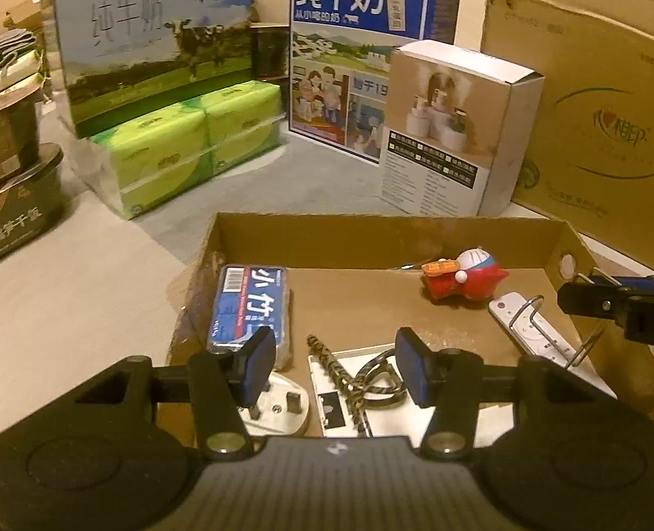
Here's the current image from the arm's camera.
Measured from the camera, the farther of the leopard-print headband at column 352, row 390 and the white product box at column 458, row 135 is the white product box.
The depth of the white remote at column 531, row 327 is 28 cm.
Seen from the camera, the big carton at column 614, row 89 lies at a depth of 29 cm.
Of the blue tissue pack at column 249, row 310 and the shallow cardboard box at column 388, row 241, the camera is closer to the blue tissue pack.
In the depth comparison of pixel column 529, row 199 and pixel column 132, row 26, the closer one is pixel column 132, row 26.
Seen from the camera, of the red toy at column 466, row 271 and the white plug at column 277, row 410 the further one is the red toy.
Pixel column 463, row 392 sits 8 cm from the camera.
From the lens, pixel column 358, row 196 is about 45 cm away.
